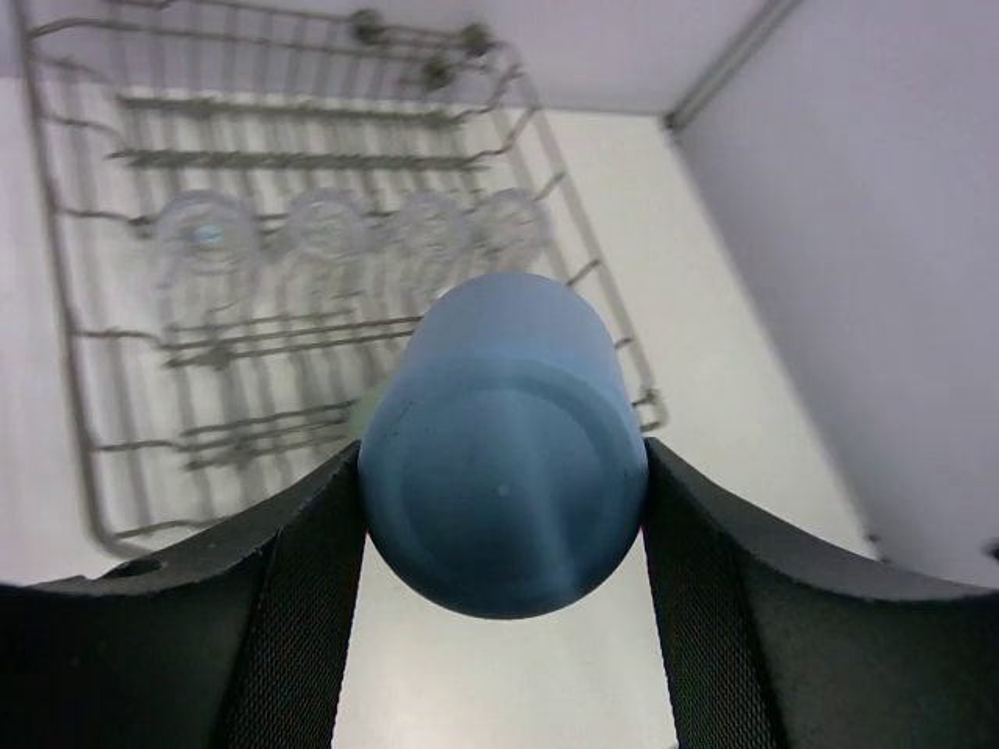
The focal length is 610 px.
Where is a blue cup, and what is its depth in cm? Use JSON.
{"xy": [504, 468], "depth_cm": 12.3}
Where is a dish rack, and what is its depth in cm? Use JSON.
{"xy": [261, 105], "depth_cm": 59.3}
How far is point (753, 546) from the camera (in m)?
0.08
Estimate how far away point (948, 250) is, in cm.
67.4
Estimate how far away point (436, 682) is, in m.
0.46
